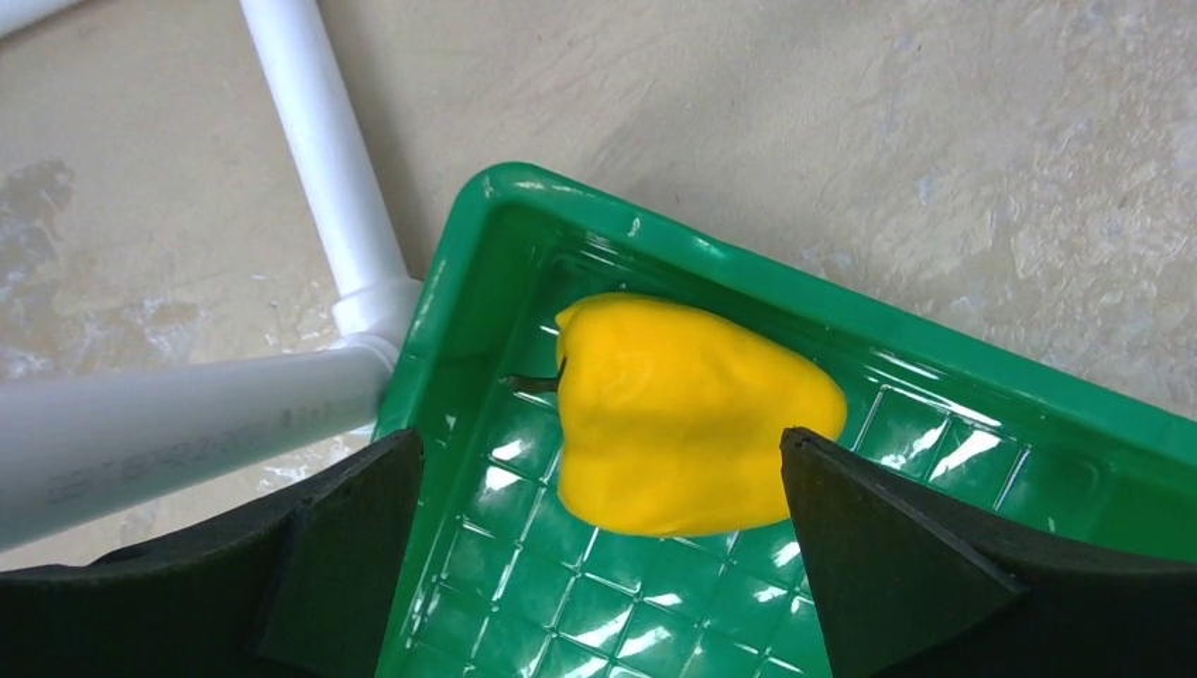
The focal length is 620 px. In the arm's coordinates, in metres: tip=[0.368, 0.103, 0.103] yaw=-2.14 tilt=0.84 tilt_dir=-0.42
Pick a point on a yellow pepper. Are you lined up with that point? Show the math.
Yellow pepper: pixel (685, 413)
Where the gripper would land if lowered straight down: (611, 446)
Offset right in the image ≈ 0.019 m
Offset up in the image ≈ 0.009 m
Image right, in the arm's axes = (cos(yaw), sin(yaw)) = (cos(-2.14), sin(-2.14)) = (-0.539, -0.842)
Image up, in the arm's axes = (-sin(yaw), cos(yaw)) = (0.842, -0.539)
Move = offset right · image right + offset up · image up = 0.019 · (-0.539, -0.842) + 0.009 · (0.842, -0.539) = (-0.003, -0.021) m
Goal = tip + move = (0.368, 0.103) + (-0.003, -0.021) = (0.365, 0.082) m
Length of the move = √((-0.003)² + (-0.021)²) = 0.021 m
Lined up (within 0.02 m)? 0.021 ≥ 0.02, so no
